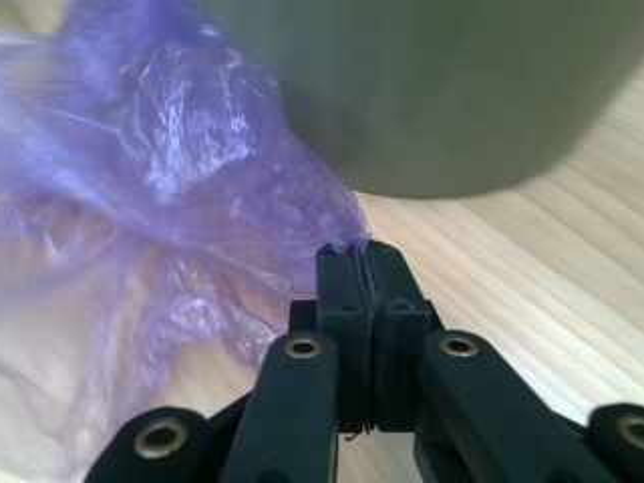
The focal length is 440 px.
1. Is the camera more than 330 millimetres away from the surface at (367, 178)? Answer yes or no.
no
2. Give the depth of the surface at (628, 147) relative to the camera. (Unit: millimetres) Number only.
168
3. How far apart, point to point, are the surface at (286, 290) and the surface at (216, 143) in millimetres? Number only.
67
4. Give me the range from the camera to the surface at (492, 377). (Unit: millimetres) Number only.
62
